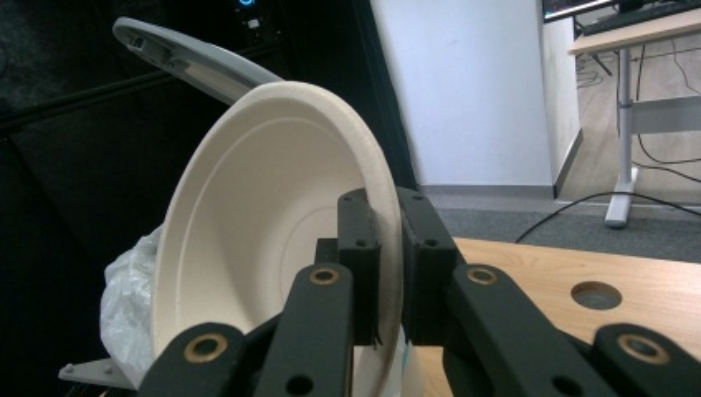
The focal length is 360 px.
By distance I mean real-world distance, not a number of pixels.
- the spot at pixel <157, 144> → the spot at pixel <217, 57> length: 1185 mm
- estimated depth of the bowl @ <250, 224>: 203 mm
- far object the spot at pixel <157, 144> vs the spot at pixel <111, 348>: the spot at pixel <157, 144>
- lens-to-spot at pixel <574, 204> distance: 1632 mm
- how much farther the spot at pixel <108, 237> is than the spot at pixel <217, 57>: 926 mm
- measured distance the spot at pixel <574, 204> to the bowl @ <250, 224>: 1792 mm
- the spot at pixel <582, 325> camera distance: 390 mm
